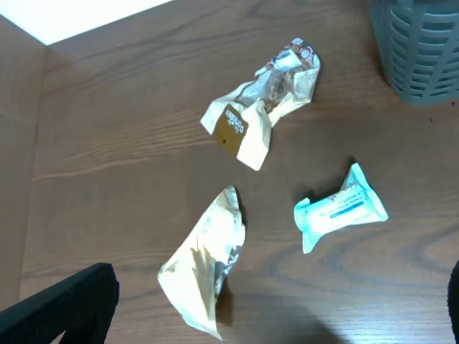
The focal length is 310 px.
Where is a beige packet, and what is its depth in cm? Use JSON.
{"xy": [194, 272], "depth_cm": 43.4}
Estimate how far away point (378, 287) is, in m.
0.41
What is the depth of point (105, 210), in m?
0.57
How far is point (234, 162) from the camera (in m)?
0.52
